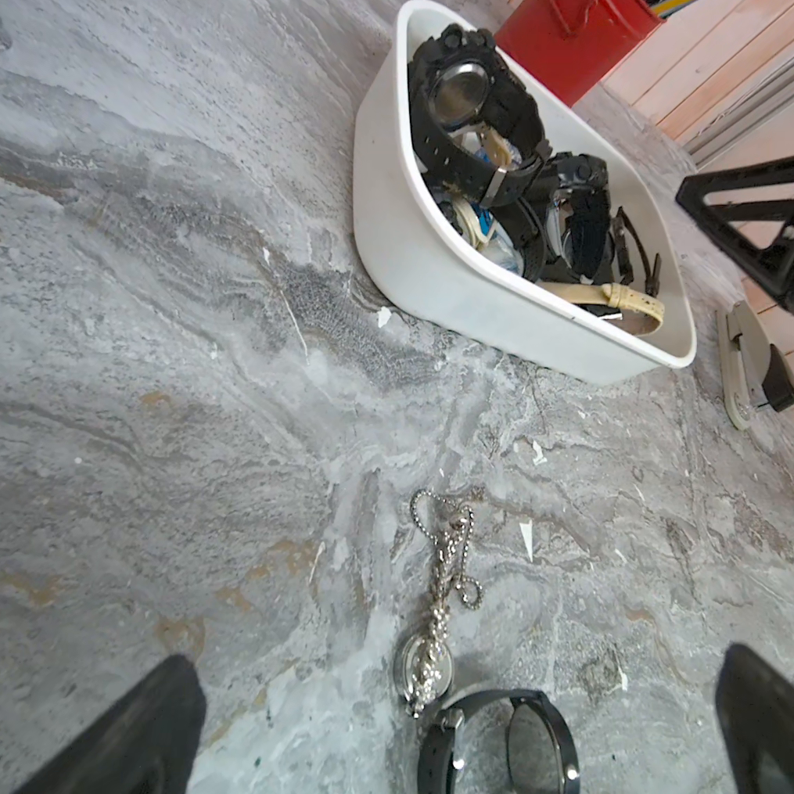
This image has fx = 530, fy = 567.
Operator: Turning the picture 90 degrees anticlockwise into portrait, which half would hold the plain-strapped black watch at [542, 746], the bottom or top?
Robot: Top.
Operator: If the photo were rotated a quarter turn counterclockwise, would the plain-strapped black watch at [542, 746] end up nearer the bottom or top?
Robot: Top.
